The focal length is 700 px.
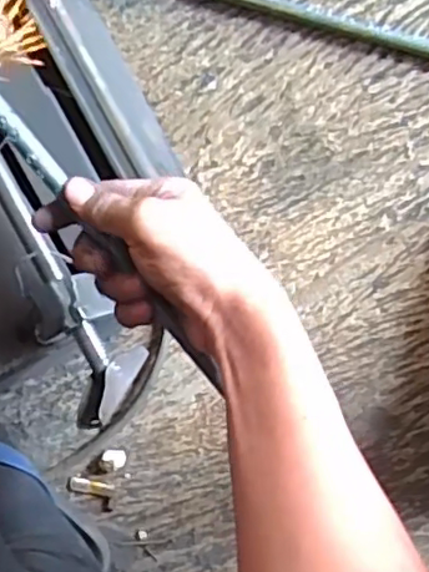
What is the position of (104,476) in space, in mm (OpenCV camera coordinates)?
(-96, 167, 608)

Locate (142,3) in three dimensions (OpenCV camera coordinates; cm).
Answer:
(-5.5, -22.4, 58.0)

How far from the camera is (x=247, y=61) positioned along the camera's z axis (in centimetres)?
56.7

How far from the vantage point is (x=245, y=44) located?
1.858 feet

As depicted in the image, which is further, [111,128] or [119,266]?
[111,128]

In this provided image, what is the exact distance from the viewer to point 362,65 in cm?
54.9

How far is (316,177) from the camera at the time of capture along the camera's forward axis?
0.560 meters

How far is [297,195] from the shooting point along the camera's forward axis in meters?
0.564

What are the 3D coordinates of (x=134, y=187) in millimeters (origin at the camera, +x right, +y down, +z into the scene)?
(-42, -52, 384)

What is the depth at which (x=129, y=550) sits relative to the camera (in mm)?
609

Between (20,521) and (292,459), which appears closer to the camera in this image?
(292,459)

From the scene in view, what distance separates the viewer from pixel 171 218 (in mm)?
350

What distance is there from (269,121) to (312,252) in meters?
0.109

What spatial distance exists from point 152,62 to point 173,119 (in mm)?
47

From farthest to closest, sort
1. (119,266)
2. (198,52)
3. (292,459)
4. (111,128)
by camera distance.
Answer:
(198,52)
(111,128)
(119,266)
(292,459)

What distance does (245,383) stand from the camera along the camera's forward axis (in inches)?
12.77

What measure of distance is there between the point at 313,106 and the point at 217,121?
0.255ft

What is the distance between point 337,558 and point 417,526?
335 millimetres

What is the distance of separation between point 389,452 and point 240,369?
0.284 m

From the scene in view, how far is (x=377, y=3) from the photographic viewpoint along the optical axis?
544 mm

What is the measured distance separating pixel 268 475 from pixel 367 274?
297 millimetres

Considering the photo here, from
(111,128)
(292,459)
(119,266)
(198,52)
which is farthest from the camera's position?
(198,52)
